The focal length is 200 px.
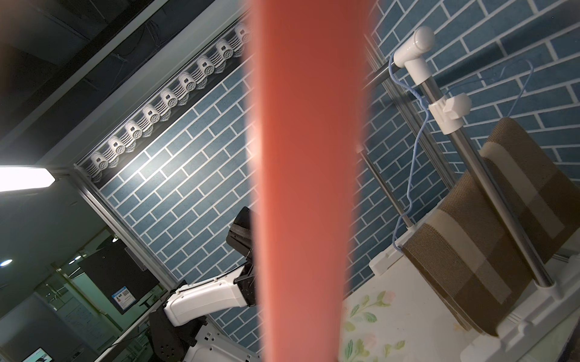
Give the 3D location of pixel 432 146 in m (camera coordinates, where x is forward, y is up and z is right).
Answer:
(0.699, 0.132, 0.478)

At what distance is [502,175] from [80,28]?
2.60m

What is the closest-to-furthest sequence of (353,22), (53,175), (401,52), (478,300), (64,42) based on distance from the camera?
1. (353,22)
2. (401,52)
3. (478,300)
4. (53,175)
5. (64,42)

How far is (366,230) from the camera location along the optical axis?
76.0cm

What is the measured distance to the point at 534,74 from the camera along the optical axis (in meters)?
0.38

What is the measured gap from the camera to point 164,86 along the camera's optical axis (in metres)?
0.66

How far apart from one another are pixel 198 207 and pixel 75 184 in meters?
0.40

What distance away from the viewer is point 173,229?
719 mm

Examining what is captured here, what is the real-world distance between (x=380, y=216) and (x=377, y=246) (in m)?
0.11

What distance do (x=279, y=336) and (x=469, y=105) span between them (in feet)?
1.18

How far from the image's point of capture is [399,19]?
0.54 m

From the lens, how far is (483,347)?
0.35 metres

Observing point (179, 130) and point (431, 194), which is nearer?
point (179, 130)

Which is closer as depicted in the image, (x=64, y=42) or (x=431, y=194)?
(x=431, y=194)

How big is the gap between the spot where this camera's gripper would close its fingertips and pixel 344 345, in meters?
0.64

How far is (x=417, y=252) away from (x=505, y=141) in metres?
0.23

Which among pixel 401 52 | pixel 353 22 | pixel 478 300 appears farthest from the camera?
pixel 478 300

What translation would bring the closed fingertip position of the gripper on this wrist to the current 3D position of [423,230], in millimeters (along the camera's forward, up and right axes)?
(248, -16, 219)

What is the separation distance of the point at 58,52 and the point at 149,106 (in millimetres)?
1860

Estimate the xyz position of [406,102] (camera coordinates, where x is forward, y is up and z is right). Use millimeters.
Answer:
(677, 263, 377)

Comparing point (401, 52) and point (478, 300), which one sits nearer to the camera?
point (401, 52)

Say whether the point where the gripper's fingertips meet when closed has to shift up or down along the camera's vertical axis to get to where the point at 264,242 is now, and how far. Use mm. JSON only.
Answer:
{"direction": "up", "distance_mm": 39}

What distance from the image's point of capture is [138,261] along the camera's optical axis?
0.74m

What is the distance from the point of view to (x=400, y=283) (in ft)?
2.06

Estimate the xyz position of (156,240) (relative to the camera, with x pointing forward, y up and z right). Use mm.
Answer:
(722, -175, -485)

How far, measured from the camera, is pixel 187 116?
67.2 centimetres

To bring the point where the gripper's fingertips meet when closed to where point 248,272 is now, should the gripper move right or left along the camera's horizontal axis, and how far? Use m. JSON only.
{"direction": "left", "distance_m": 0.085}
